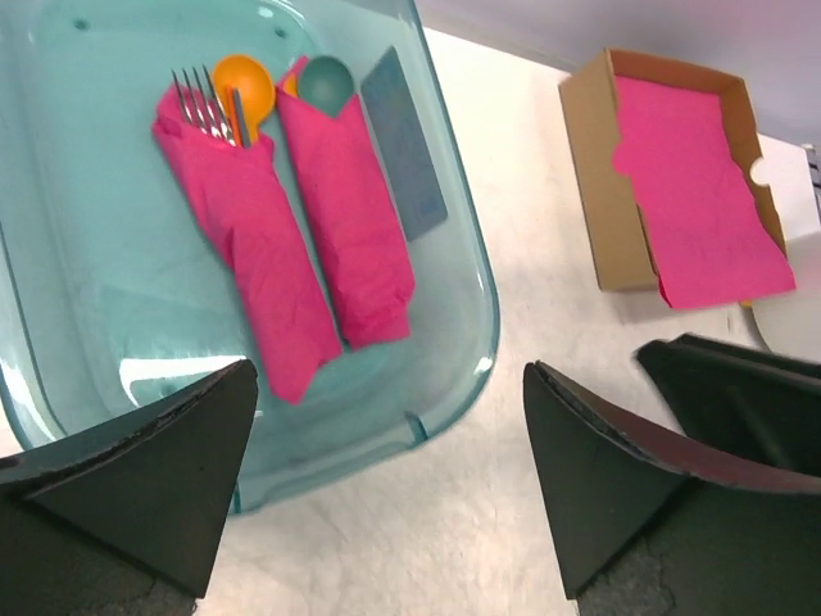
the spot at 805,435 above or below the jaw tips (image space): below
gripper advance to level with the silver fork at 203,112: 0.22 meters
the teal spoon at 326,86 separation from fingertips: 0.28 meters
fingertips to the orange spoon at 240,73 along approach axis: 0.25 meters
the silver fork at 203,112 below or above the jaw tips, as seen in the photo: above
